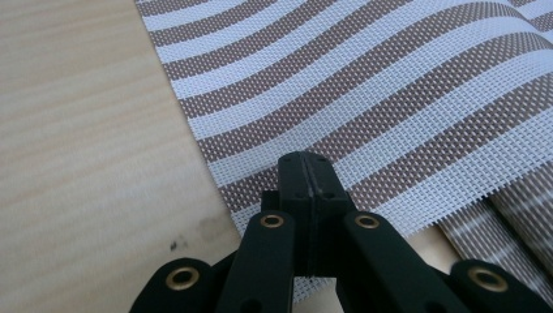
Prompt: Tell me which of the surface at (26, 243) and the surface at (223, 28) sits nearer to the lens.
Response: surface at (26, 243)

Prompt: At what distance from the camera does the surface at (226, 29) appear? In cm, please.
Response: 14.9

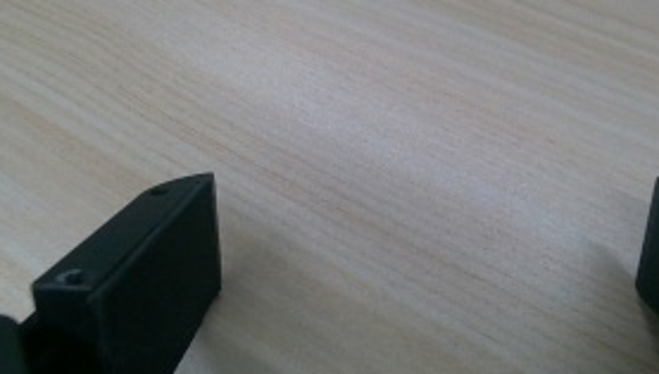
Prompt: Tell me which of the surface at (377, 44) and the surface at (388, 332) sits nearer to the lens.
Response: surface at (388, 332)

Prompt: At what distance from the camera does the surface at (246, 237) appear? In cm, please.
Response: 11.2

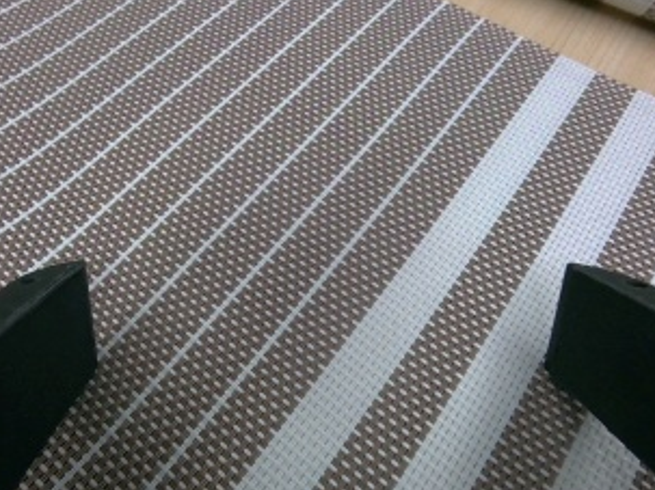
Prompt: Tell me which of the surface at (513, 331) and the surface at (234, 63) sits nearer to the lens.
Response: surface at (513, 331)

Prompt: At what distance from the camera does the surface at (299, 409) appear? In cm, please.
Response: 9.5

